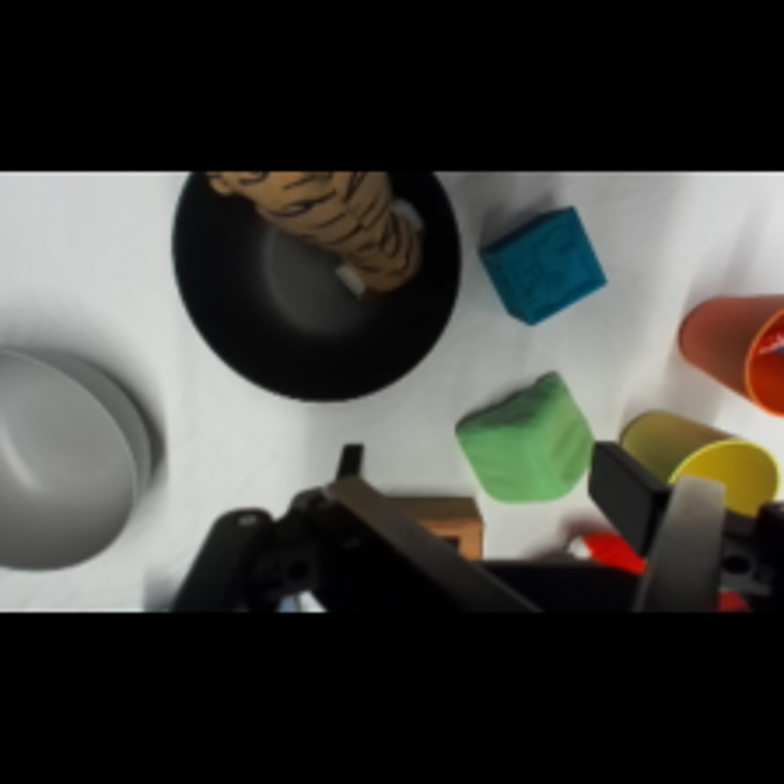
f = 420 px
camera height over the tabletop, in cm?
The camera is at 33.7 centimeters.
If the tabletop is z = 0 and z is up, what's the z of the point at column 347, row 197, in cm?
It's 9.3 centimeters up.
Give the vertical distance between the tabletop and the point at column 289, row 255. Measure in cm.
Its height is 0.0 centimeters.
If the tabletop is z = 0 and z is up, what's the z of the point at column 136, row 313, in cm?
It's 0.0 centimeters up.
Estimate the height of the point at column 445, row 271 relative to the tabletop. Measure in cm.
It's 5.3 centimeters up.
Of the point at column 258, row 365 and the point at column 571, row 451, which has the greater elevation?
It's the point at column 258, row 365.
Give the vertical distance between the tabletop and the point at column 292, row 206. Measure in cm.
Its height is 9.3 centimeters.
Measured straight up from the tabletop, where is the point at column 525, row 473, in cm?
It's 4.2 centimeters up.
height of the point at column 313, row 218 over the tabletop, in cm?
Its height is 8.9 centimeters.
